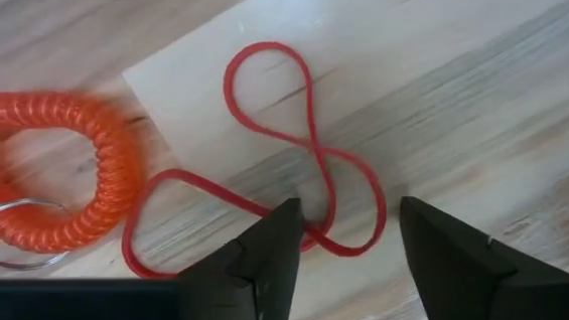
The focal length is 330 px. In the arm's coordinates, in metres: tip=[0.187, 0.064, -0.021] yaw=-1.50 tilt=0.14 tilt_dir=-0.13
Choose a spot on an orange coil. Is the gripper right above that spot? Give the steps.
Orange coil: pixel (38, 231)
Where the gripper would land: (354, 211)
Error right in the picture ≈ -0.098 m
Error up in the picture ≈ -0.002 m
Picture right, in the arm's axes = (cos(yaw), sin(yaw)) = (cos(-1.50), sin(-1.50)) = (0.071, -0.997)
Picture up, in the arm's axes = (-sin(yaw), cos(yaw)) = (0.997, 0.071)
Move = error right * picture right + error up * picture up = -0.098 * (0.071, -0.997) + (-0.002) * (0.997, 0.071) = (-0.009, 0.098) m
Goal = tip + move = (0.187, 0.064) + (-0.009, 0.098) = (0.178, 0.162) m
Length of the move = sqrt((-0.009)^2 + 0.098^2) = 0.098 m
Lined up (within 0.02 m)? 0.098 >= 0.02, so no
